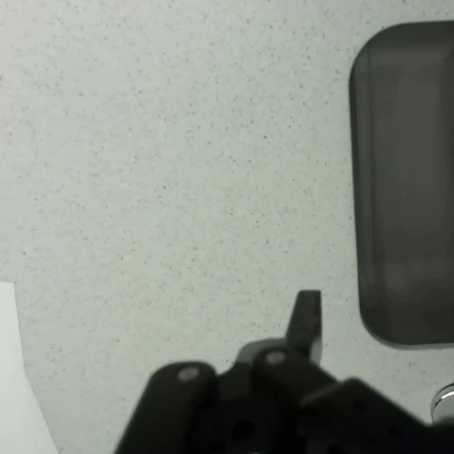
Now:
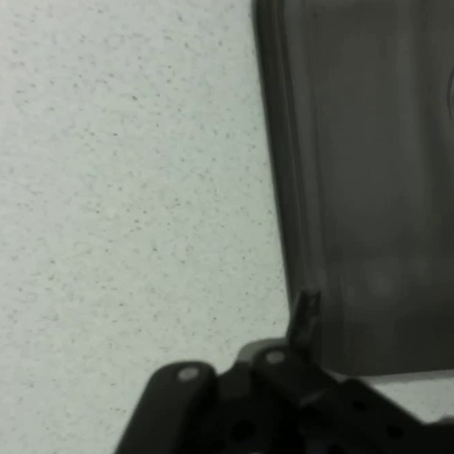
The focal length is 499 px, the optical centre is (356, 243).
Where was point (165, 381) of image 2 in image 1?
on the gripper
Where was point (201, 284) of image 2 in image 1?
[296, 268]
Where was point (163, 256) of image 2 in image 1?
[272, 247]
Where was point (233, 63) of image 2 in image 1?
[334, 116]
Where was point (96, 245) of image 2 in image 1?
[226, 237]
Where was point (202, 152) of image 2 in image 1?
[307, 174]
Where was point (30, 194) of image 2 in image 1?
[187, 200]
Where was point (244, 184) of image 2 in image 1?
[333, 197]
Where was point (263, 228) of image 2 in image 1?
[344, 229]
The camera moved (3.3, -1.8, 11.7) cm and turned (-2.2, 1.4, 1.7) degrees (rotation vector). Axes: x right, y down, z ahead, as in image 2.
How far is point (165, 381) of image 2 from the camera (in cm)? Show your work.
Same point in image 1: it moves with the camera, so can't triangulate
Depth ~ 10.6 cm
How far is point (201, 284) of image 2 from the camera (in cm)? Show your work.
Same point in image 1: (296, 268)
Lens distortion: small
Corrected for the turn = (296, 268) rotated by (2.2, -1.4, -1.7) degrees = (284, 251)
Disparity in x = 284 - 201 = 83 px
Pixels from centre = 284 - 356 = -72 px
Depth = (focal length * move right - pixels from centre * move ahead) / disparity = (499 * 3.3 - (-72) * 11.7) / 83 = (1646.7 - (-842.4)) / 83 = 2489.1 / 83 = 30.0 cm
